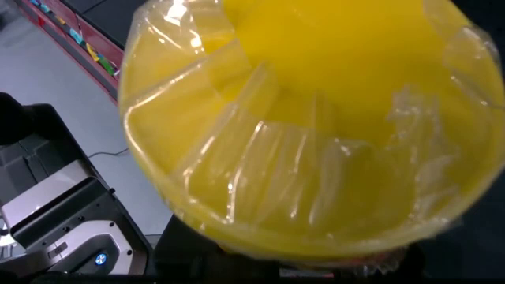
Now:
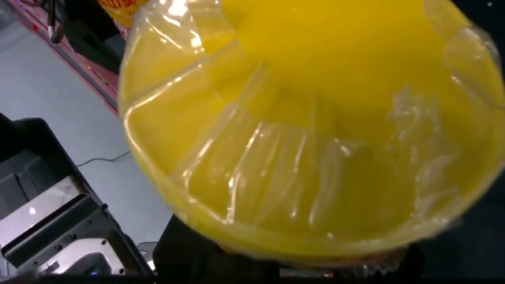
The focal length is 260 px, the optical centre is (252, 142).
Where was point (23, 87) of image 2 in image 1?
[28, 81]
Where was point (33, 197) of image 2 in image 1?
[41, 179]
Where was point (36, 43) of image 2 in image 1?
[42, 38]
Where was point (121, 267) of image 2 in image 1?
[129, 248]
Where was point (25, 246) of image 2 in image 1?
[34, 227]
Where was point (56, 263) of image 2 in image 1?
[64, 243]
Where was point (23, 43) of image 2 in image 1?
[29, 38]
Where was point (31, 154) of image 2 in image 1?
[39, 138]
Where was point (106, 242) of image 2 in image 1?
[114, 224]
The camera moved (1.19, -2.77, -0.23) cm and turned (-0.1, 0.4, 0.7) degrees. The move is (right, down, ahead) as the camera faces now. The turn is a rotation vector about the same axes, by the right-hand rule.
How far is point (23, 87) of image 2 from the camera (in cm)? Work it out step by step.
In image 1: (28, 81)
Lens distortion: small
Without the rotation = (28, 81) rotated by (0.1, -0.4, -0.7) degrees = (24, 83)
Shift in y = 83 - 87 = -4 px, too small to triangulate
Depth by eye: about 167.8 cm
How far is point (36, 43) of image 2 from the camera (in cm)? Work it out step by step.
In image 1: (42, 38)
Lens distortion: small
Without the rotation = (42, 38) rotated by (0.1, -0.4, -0.7) degrees = (38, 39)
Shift in y = 39 - 43 = -4 px, too small to triangulate
Depth by eye: about 187.1 cm
